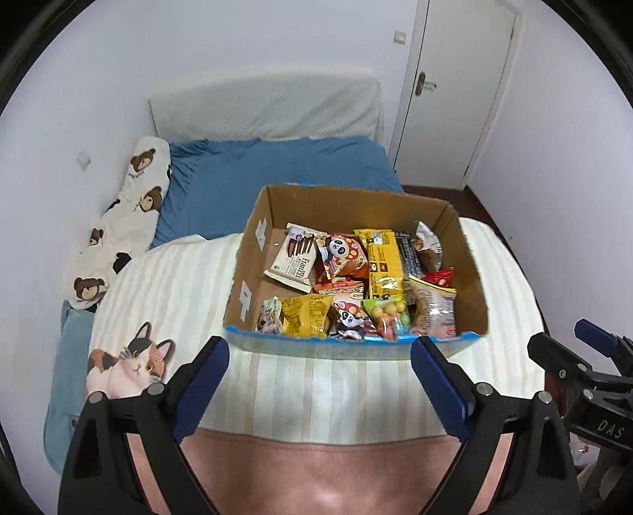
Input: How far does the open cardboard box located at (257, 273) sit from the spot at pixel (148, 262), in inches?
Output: 9.3
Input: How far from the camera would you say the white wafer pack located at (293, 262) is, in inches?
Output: 15.0
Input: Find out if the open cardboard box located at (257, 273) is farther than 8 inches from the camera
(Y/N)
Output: Y.
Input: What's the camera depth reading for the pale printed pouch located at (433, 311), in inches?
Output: 11.7
